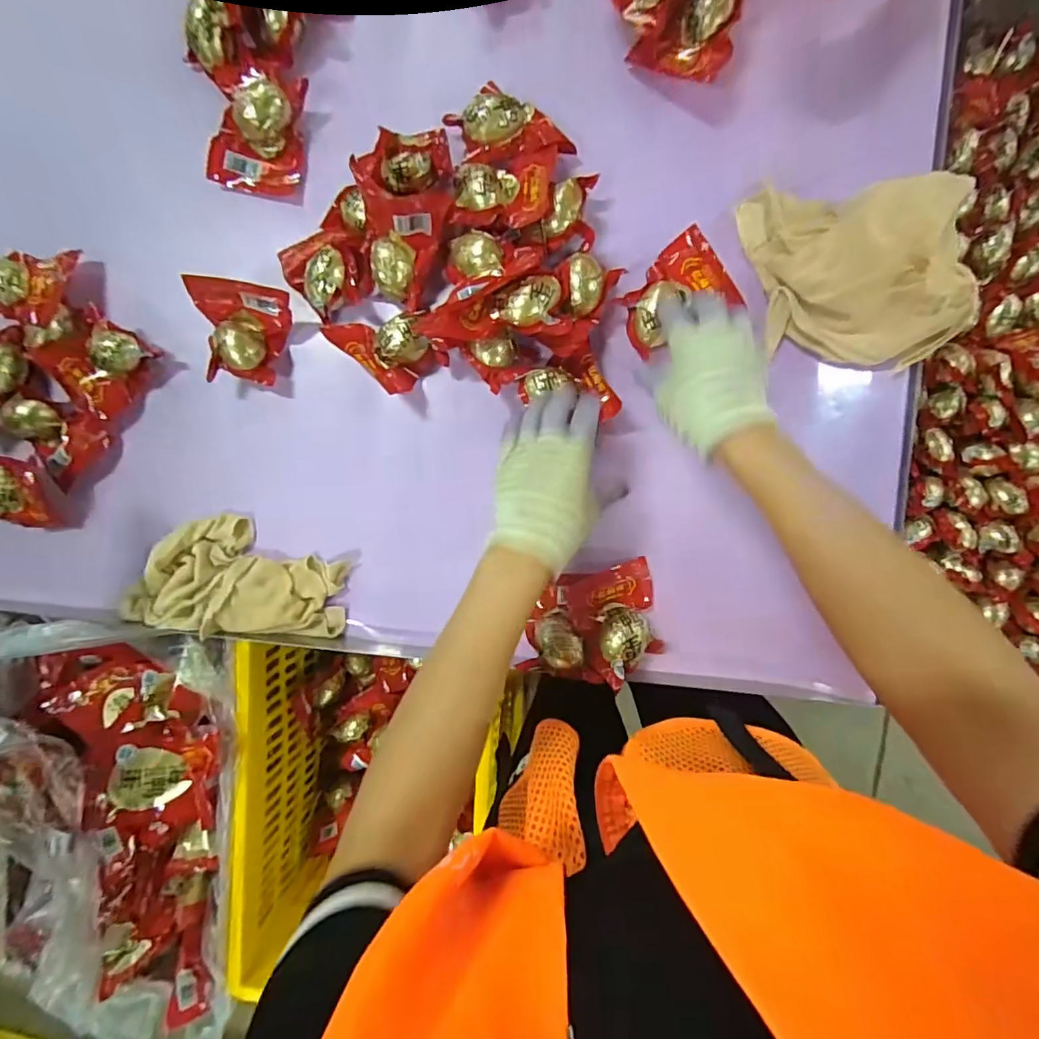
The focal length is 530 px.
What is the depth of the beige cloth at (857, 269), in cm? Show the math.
Edge pixels: (754, 269), (971, 271)
Physical size ≈ 19.4 cm
Size in the image = √((971 − 754)² + (271 − 269)²) = 217 px
Distance = focal length × physical size ÷ size in the image = 530 × 19.4 ÷ 217 = 47.4 cm
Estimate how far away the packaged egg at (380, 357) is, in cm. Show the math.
Edge pixels: (321, 329), (448, 363)
Physical size ≈ 13.0 cm
Size in the image = √((448 − 321)² + (363 − 329)²) = 131 px
Distance = focal length × physical size ÷ size in the image = 530 × 13.0 ÷ 131 = 52.6 cm
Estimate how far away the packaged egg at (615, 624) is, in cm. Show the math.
Edge pixels: (597, 571), (618, 689)
Physical size ≈ 11.8 cm
Size in the image = √((618 − 597)² + (689 − 571)²) = 120 px
Distance = focal length × physical size ÷ size in the image = 530 × 11.8 ÷ 120 = 52.1 cm
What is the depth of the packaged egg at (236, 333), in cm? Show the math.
Edge pixels: (210, 276), (210, 381)
Physical size ≈ 10.7 cm
Size in the image = 381 − 276 = 105 px
Distance = focal length × physical size ÷ size in the image = 530 × 10.7 ÷ 105 = 54.0 cm
